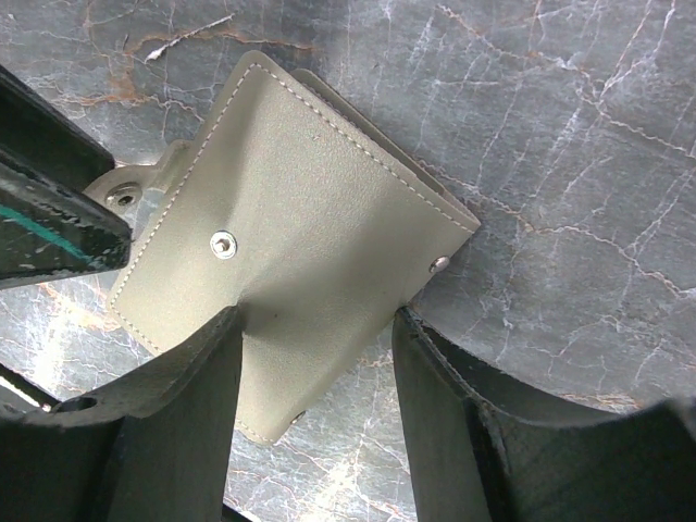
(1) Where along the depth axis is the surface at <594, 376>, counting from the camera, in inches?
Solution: 5.9in
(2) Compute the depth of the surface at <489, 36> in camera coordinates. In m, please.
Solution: 0.131m
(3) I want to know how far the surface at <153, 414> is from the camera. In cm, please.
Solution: 6.8cm
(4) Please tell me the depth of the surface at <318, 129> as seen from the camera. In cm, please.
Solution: 12.7cm
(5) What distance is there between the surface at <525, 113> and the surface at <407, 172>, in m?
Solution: 0.039m
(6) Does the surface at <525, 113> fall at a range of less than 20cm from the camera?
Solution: yes
